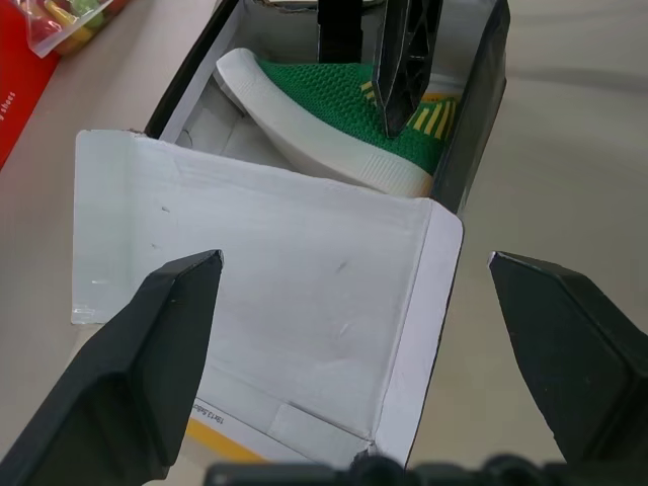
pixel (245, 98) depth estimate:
203 millimetres
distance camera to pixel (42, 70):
351 millimetres
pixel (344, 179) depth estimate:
184 millimetres
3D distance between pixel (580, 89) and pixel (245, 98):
190 millimetres
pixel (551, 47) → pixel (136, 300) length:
277 millimetres
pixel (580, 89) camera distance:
227 millimetres
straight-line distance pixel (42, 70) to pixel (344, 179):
332 millimetres
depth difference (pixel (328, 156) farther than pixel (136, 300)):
114 millimetres
